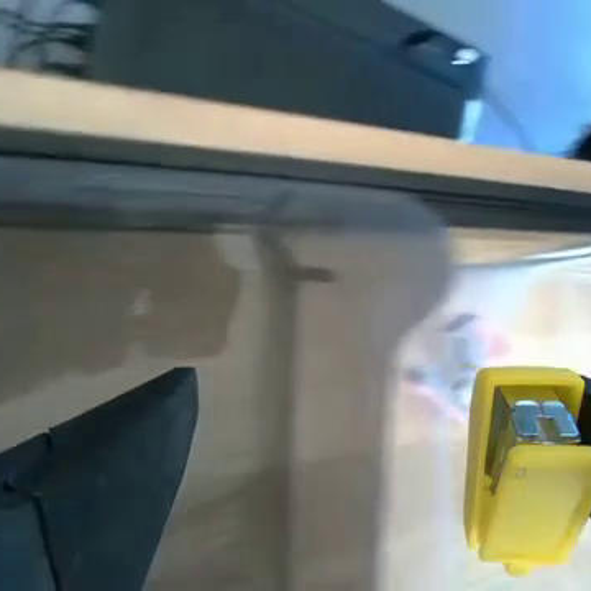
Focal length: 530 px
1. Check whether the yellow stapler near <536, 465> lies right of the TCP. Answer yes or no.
yes
